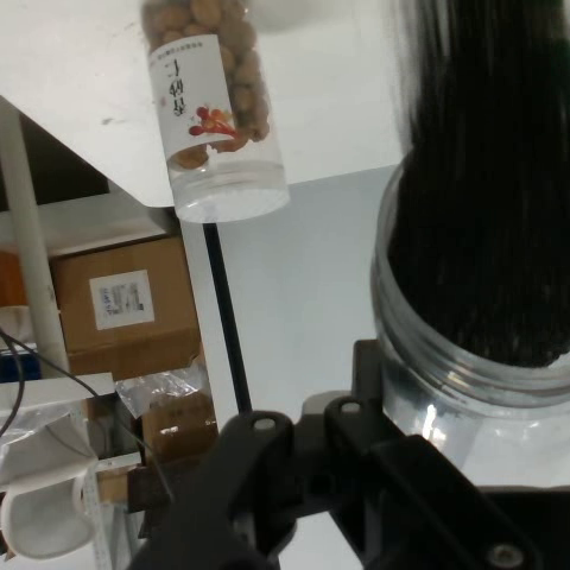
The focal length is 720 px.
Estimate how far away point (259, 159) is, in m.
0.39
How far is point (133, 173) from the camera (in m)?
0.69
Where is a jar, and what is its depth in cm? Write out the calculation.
Location: (204, 62)
Endpoints: (158, 117), (267, 95)
Apparent size = √((267 − 158)² + (117 − 95)²) = 111 px
Physical size ≈ 6.1 cm
Depth = focal length × physical size / apparent size = 720 × 6.1 / 111 = 39.6 cm
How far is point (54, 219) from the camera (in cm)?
116.3
